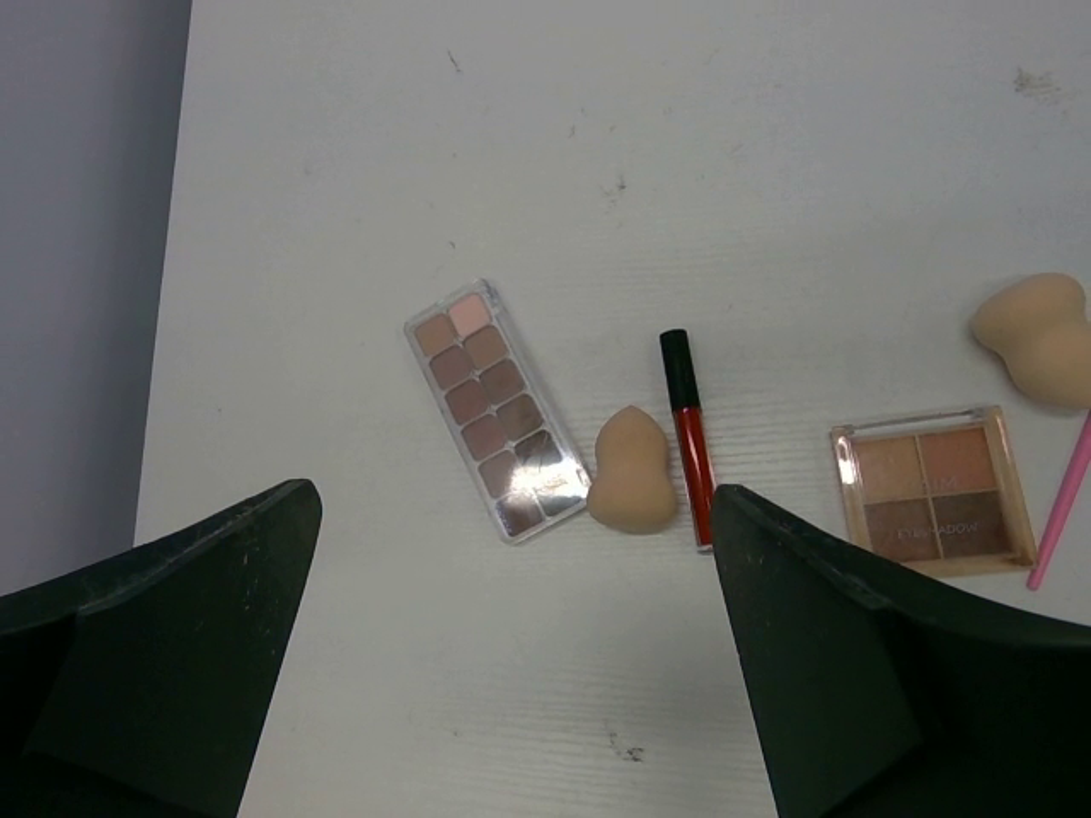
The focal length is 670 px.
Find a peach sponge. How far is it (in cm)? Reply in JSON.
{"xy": [631, 472], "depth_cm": 28.5}
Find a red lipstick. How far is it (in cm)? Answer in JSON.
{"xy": [686, 435], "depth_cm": 30.3}
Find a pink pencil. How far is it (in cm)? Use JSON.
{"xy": [1066, 501], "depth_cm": 26.7}
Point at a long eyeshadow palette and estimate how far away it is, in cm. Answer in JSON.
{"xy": [496, 411], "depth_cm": 33.4}
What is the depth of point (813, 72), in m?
0.33
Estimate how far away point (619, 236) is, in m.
0.34
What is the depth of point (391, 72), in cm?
39.6
